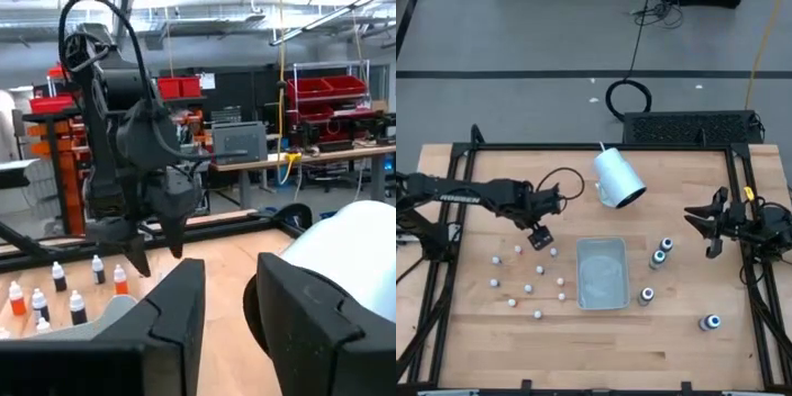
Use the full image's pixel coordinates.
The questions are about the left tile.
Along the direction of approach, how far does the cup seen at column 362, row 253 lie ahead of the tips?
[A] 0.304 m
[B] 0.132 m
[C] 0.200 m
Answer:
B
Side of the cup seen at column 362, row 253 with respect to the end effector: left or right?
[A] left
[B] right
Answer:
B
